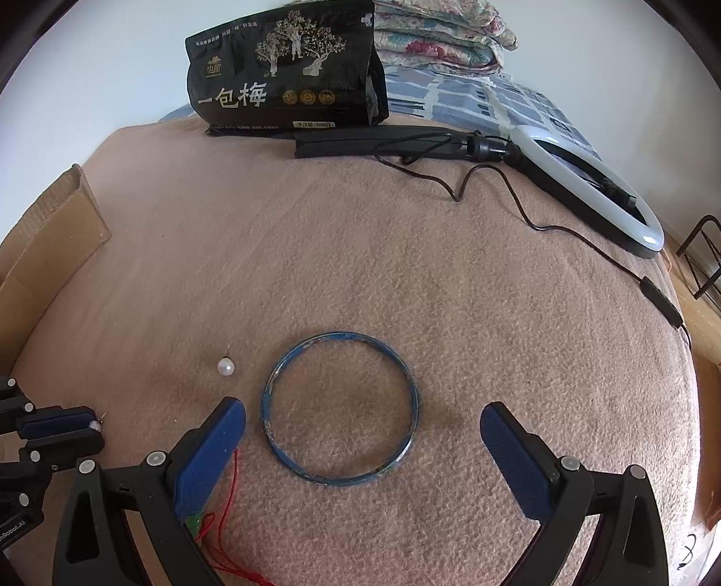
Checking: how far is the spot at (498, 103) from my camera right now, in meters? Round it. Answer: 0.49 meters.
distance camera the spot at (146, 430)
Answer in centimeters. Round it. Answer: 10 centimeters.
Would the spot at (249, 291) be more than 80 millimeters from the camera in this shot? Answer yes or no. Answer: Yes.
